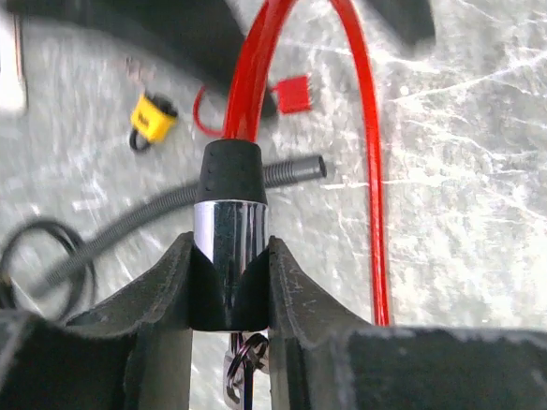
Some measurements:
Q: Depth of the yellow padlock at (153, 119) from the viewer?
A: 44.9 cm
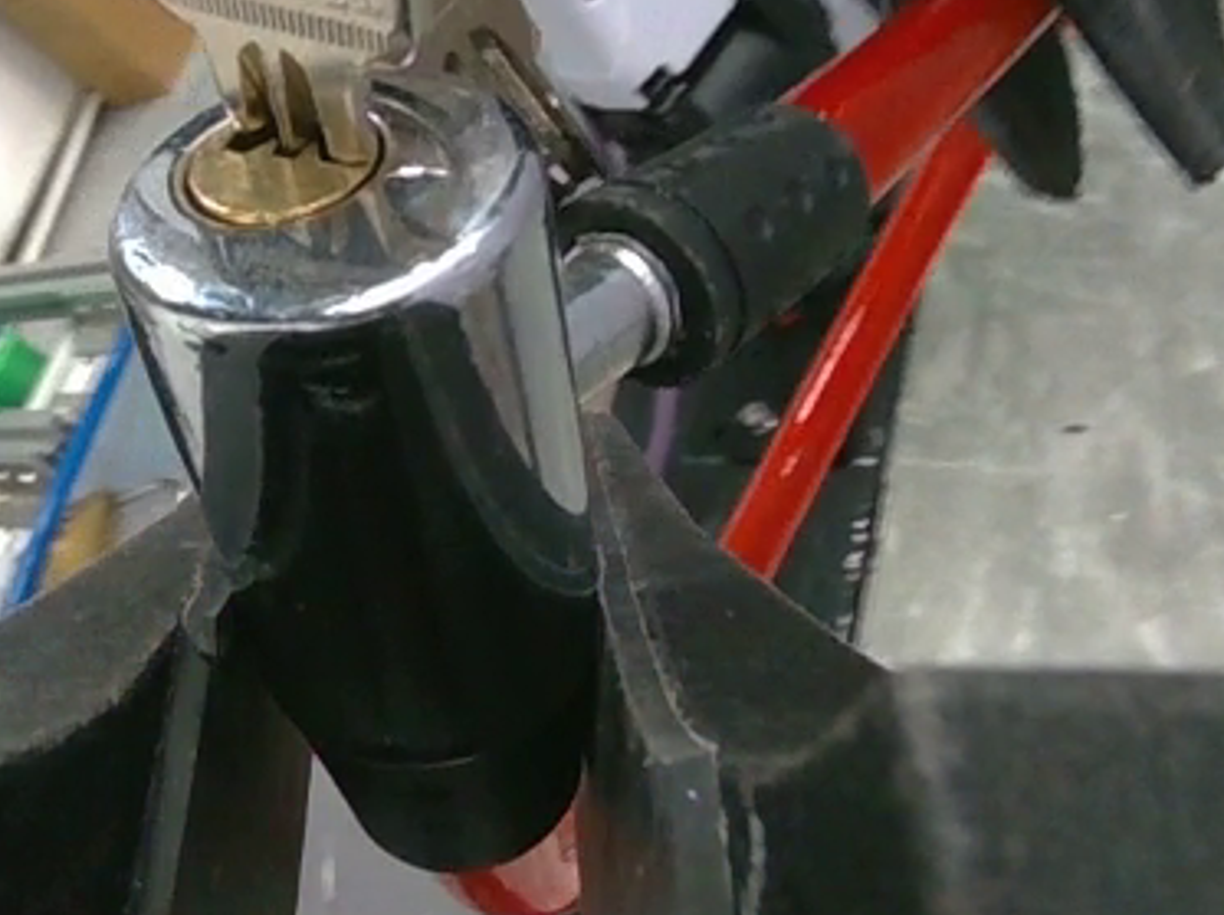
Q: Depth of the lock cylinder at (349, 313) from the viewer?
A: 7.9 cm
